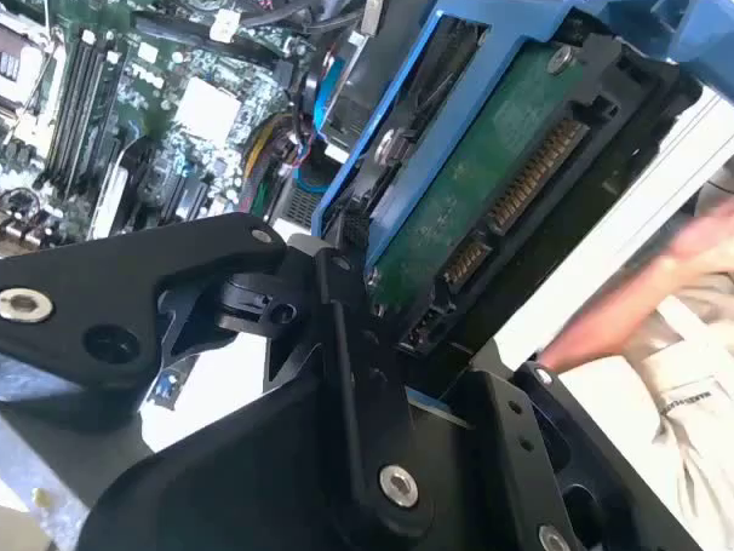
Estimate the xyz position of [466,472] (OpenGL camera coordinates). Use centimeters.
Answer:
(1.7, -3.4, -8.3)

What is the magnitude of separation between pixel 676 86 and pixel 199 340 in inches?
3.86

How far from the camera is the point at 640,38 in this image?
0.085 metres

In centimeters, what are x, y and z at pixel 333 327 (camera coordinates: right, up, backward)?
(-0.6, -1.0, -8.8)

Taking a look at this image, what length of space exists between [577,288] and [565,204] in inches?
19.46

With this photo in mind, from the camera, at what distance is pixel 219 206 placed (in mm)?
448

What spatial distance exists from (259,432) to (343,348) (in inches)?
0.81

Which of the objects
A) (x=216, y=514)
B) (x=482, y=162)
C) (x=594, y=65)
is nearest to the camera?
(x=216, y=514)

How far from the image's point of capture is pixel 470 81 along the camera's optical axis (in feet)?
0.385

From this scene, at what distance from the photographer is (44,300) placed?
64 mm

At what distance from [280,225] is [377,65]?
116mm

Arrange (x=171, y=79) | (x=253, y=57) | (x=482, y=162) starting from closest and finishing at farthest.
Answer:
(x=482, y=162), (x=253, y=57), (x=171, y=79)

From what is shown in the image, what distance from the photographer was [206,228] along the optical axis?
0.318 ft

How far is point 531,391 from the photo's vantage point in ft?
0.377

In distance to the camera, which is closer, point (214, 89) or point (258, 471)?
point (258, 471)

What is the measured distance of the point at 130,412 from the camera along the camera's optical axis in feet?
0.212

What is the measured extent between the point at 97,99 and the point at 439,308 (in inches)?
15.76

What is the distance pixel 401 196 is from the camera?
5.16 inches

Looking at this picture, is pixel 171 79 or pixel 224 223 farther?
pixel 171 79

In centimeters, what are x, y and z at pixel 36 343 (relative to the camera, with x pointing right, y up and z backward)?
(-4.1, -0.8, -5.9)

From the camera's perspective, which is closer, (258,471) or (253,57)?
(258,471)

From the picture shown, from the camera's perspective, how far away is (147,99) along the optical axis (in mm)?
408

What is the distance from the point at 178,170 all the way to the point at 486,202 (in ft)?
1.322
